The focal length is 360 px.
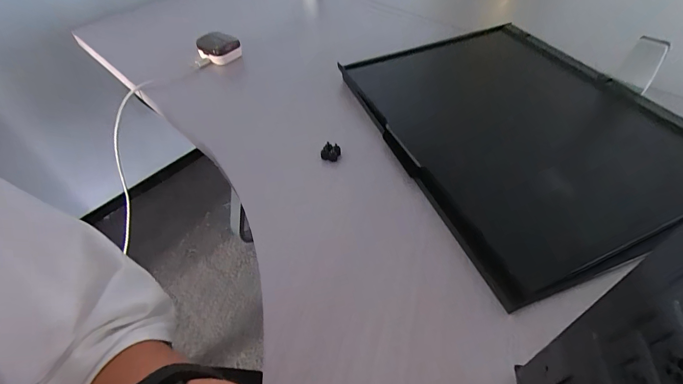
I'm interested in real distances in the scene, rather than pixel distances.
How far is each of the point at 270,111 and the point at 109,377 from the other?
0.497 meters

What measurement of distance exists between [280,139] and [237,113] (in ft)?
0.312

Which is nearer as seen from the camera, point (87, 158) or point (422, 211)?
point (422, 211)

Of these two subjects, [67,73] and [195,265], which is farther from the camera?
[195,265]

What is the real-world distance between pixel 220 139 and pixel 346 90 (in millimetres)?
355

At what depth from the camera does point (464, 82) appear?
0.561m

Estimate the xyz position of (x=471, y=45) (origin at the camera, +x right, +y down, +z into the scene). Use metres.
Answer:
(0.199, -0.225, 0.547)

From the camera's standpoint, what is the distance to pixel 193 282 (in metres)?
1.126

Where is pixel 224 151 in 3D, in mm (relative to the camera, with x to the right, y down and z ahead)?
(-256, -90, 781)

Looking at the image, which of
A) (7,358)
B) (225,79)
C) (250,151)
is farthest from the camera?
(250,151)

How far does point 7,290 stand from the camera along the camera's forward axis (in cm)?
22.1

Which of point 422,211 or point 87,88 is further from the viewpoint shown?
point 87,88

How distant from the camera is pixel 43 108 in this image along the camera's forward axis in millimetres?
1009

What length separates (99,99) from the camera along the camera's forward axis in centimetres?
94.8

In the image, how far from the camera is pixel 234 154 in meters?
0.775

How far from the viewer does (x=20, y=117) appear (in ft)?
3.361

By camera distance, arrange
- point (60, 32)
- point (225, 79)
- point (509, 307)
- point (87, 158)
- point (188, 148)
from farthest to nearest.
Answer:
point (188, 148) → point (87, 158) → point (60, 32) → point (225, 79) → point (509, 307)

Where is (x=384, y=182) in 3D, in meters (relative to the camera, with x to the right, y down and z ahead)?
(0.048, -0.011, 0.395)

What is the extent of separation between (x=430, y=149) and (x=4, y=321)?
478mm

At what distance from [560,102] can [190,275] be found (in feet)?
3.576

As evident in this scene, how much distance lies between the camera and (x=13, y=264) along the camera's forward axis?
0.229m

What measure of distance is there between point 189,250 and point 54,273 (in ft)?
3.282

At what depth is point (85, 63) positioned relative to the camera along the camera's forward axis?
890 millimetres
